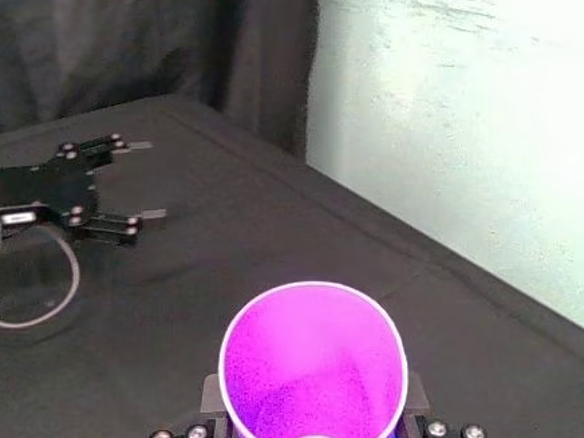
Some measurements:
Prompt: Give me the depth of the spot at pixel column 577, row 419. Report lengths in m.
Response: About 0.383 metres

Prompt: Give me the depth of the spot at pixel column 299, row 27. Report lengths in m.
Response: About 0.851 metres

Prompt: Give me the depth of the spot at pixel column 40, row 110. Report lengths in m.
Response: About 0.797 metres

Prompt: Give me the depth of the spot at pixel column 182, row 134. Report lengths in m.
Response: About 0.774 metres

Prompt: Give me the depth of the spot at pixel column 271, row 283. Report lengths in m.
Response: About 0.503 metres

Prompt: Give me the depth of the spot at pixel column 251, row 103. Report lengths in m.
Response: About 0.993 metres

